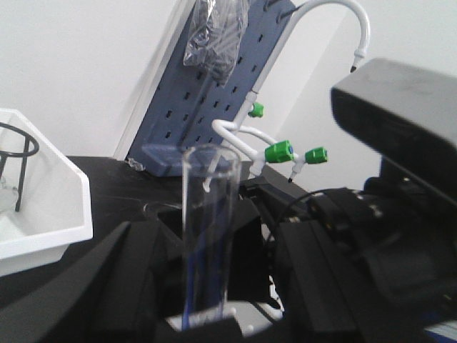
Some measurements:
If you use the green-capped tap as a reference, is the blue-grey pegboard at (188,99) on the left or the right in the photo?
1. left
2. right
1. left
Does the green-capped tap stay within the width that fits between gripper fingers opened to 2 cm?
1. Yes
2. No
2. No
In screen terms, is the blue-grey pegboard at (188,99) up or down from the green-capped tap?
1. up
2. down
1. up
